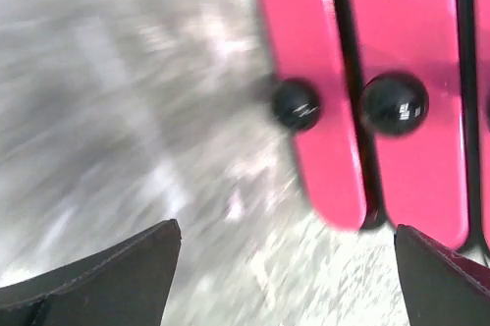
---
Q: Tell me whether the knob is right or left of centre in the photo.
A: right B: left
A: A
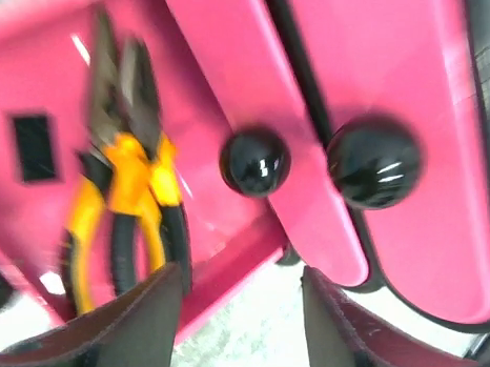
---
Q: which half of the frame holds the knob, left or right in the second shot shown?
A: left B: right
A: B
